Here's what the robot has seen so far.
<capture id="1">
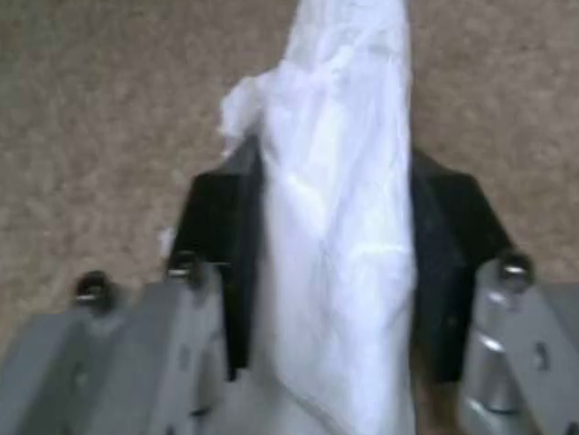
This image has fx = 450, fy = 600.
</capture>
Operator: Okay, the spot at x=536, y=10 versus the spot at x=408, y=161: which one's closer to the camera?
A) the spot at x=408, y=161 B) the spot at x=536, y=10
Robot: A)
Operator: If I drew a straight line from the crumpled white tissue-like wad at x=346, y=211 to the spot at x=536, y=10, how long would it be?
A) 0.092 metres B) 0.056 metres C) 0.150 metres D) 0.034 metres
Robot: A)
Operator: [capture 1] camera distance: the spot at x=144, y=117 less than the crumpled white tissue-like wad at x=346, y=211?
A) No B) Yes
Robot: A)
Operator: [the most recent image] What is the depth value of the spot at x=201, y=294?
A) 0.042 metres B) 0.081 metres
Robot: B)
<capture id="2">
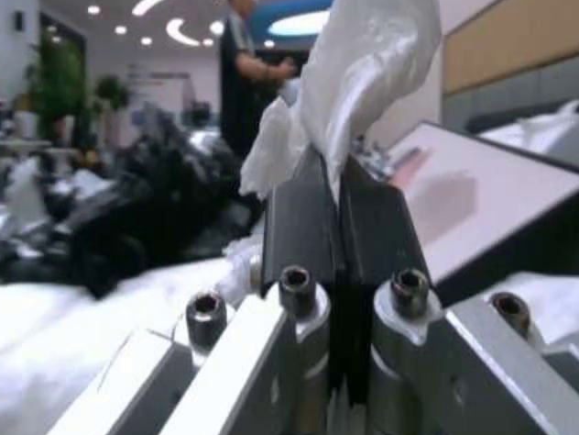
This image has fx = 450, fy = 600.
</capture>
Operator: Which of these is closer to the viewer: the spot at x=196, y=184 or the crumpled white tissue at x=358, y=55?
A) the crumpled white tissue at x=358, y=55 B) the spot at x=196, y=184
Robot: A)
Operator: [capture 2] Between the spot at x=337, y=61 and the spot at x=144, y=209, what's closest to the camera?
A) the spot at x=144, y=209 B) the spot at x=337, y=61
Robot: B)
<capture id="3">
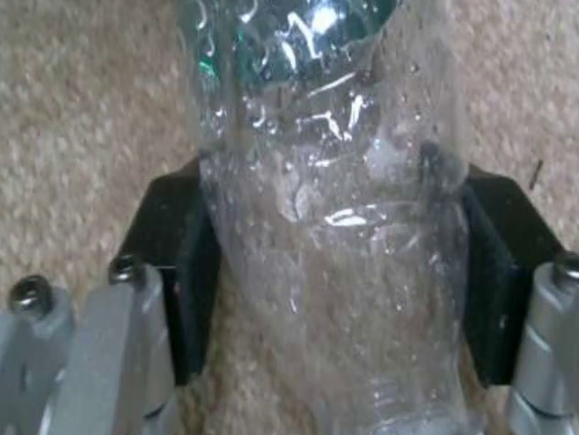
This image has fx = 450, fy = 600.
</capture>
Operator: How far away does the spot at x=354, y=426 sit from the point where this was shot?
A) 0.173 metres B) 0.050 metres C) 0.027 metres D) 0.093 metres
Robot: D)
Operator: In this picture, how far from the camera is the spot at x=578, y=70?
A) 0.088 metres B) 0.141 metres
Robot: B)
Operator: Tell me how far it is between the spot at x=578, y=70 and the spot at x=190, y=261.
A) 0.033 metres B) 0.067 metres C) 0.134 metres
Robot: C)
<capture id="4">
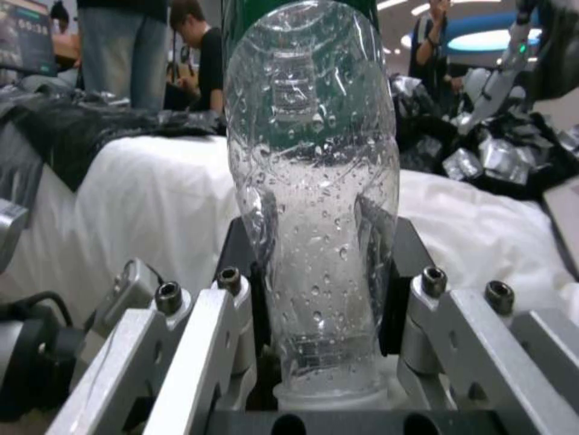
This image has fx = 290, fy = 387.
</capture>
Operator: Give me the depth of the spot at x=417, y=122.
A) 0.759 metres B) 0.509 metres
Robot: A)
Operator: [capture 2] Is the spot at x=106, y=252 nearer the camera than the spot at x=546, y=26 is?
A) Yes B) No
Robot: A)
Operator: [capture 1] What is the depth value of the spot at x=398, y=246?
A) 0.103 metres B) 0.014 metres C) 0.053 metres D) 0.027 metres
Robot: A)
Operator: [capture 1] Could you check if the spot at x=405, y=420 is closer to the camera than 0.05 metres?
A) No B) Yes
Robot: A)
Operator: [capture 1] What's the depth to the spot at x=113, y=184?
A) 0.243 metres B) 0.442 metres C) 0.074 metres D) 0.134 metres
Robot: D)
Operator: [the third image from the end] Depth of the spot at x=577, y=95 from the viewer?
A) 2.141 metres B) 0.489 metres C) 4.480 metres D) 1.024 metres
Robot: D)
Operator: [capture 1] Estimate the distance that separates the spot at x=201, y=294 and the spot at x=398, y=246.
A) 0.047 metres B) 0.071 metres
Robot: A)
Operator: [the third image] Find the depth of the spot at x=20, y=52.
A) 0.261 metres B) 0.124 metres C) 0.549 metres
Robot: B)
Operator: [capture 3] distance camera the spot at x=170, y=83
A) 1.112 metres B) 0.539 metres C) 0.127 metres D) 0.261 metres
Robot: C)
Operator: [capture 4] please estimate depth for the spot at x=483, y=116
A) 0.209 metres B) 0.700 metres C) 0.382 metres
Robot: B)
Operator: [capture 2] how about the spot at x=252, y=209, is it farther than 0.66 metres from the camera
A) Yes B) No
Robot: A)
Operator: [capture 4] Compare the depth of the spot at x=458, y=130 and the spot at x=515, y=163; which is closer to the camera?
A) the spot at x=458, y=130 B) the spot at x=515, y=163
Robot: B)
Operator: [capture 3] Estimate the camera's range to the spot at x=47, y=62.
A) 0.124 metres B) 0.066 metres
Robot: A)
